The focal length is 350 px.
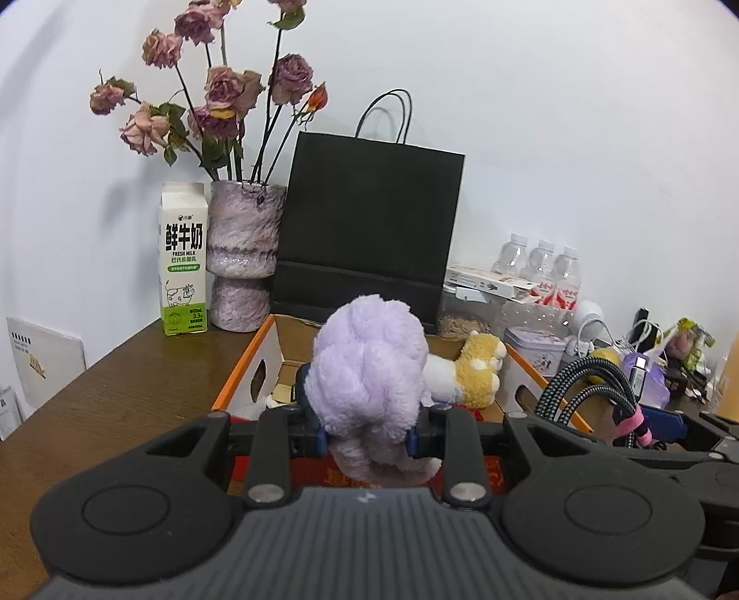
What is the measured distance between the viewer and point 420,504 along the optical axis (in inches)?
2.22

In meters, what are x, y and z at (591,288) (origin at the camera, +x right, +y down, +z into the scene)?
(0.487, -0.042, 0.637)

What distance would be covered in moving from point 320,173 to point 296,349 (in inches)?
10.02

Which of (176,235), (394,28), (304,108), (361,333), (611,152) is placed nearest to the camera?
(361,333)

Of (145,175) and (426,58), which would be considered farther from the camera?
(145,175)

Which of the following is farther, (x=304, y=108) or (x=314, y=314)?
(x=314, y=314)

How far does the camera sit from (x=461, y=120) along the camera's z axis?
1.789 feet

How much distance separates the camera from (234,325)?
0.530 metres

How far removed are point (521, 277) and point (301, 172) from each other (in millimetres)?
427

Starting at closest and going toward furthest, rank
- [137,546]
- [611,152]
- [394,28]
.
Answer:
[137,546]
[394,28]
[611,152]

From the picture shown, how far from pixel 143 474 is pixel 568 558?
0.268 ft

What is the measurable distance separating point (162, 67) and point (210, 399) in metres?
0.488

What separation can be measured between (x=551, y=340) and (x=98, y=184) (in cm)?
98.1

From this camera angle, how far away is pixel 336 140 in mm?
464

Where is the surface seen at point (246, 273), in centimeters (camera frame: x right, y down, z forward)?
(-18.2, -5.2, 49.5)

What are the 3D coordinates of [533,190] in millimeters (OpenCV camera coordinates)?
(319, -225, 581)

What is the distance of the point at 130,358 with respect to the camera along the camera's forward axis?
386mm

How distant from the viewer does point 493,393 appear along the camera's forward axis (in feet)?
1.257

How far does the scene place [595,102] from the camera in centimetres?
51.8

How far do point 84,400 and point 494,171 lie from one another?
0.720m

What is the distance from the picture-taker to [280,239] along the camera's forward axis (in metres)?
0.500

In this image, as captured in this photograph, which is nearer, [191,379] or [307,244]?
[191,379]

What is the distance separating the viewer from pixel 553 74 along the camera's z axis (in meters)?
0.505
